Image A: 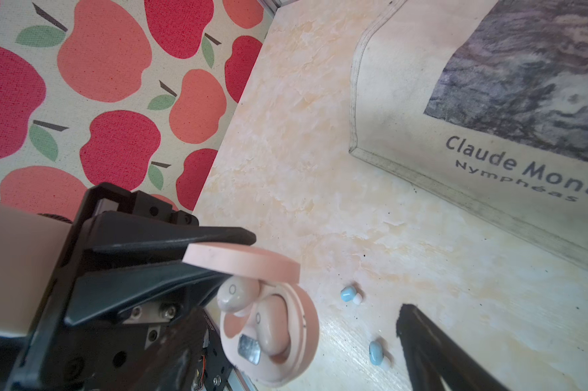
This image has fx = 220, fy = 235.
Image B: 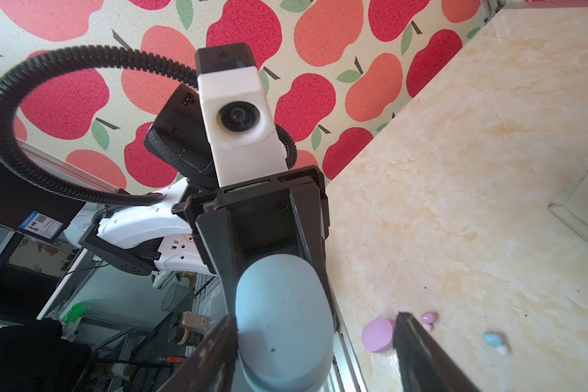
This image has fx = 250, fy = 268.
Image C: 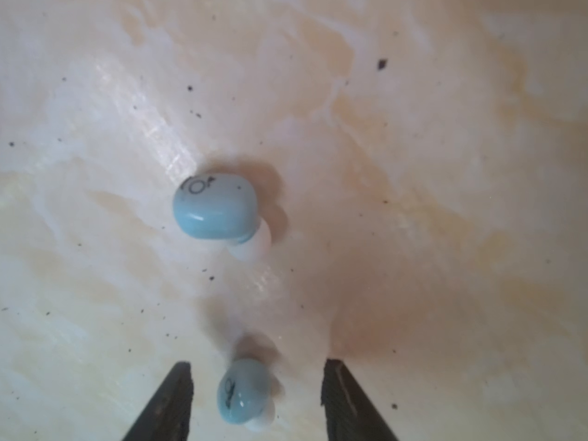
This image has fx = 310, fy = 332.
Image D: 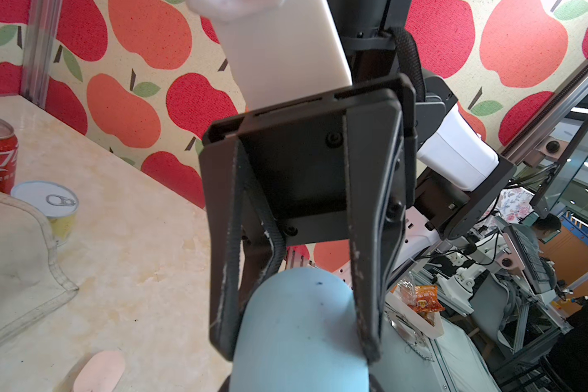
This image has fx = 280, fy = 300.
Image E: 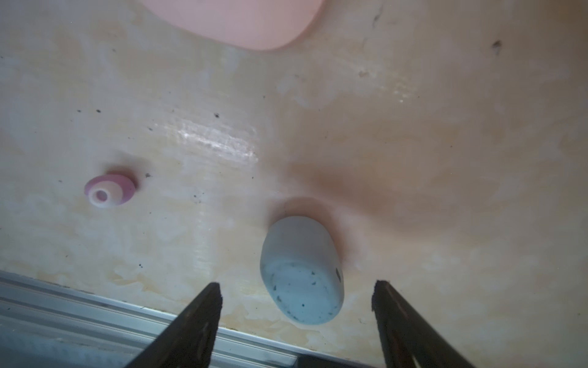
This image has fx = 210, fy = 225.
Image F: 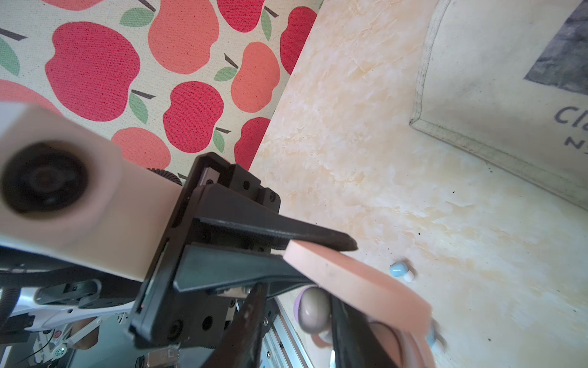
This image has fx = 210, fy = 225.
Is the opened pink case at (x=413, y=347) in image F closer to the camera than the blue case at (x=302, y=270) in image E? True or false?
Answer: true
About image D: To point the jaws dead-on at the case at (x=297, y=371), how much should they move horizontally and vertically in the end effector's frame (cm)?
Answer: left by 0.1 cm, up by 2.3 cm
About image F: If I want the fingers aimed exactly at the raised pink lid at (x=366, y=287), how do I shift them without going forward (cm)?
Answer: right by 2.2 cm, up by 3.1 cm
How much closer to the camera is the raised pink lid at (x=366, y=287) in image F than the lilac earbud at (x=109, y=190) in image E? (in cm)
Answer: 3.5 cm
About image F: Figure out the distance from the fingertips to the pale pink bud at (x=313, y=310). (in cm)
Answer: approximately 1.2 cm
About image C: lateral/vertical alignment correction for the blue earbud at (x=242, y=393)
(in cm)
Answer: left by 0.5 cm, down by 0.8 cm
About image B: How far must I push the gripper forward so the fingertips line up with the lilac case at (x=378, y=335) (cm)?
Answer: approximately 19.4 cm
